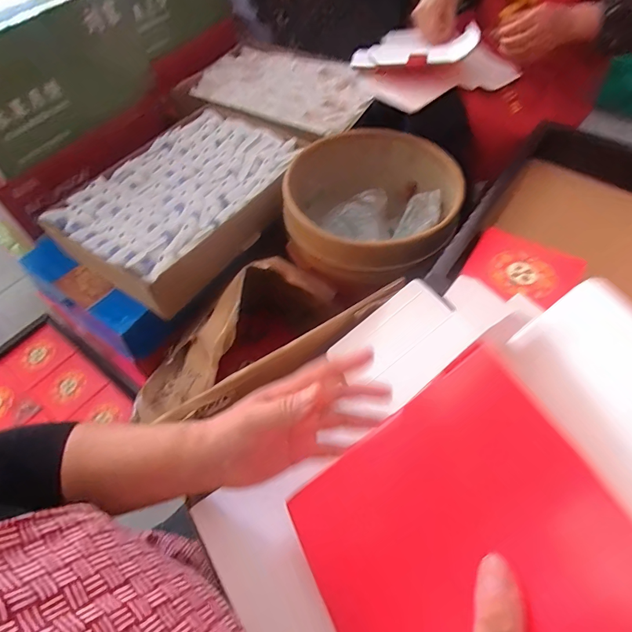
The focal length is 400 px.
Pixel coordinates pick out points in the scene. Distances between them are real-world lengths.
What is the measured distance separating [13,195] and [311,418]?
2.537 ft

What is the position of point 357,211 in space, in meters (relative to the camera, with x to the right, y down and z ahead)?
(0.083, -0.208, 0.796)

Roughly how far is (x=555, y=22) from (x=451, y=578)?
0.89m

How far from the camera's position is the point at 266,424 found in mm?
267

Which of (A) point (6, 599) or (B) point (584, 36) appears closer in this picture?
(A) point (6, 599)

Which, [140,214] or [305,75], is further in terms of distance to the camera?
[305,75]

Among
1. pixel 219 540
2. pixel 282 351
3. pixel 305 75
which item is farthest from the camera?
pixel 305 75

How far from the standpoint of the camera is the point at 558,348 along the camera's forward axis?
0.22 meters

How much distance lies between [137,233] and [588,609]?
0.74 m

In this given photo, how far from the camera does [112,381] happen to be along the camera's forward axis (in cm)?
90.5

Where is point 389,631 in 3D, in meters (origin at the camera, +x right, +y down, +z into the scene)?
(0.043, 0.184, 0.232)

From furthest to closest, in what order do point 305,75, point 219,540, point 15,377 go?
point 305,75 > point 15,377 > point 219,540

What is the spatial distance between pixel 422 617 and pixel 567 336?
0.17m

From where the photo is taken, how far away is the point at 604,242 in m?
0.57

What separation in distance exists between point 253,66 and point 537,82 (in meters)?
0.71

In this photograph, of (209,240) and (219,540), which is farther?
(209,240)

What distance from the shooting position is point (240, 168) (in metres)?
0.80

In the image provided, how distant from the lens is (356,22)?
1.22 metres

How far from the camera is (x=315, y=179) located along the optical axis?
76.9 centimetres

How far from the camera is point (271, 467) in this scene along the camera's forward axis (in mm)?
309

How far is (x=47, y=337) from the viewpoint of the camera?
0.97 meters

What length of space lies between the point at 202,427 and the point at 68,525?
0.10 m

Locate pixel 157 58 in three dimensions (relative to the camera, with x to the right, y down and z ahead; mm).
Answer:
(-425, -691, 1065)
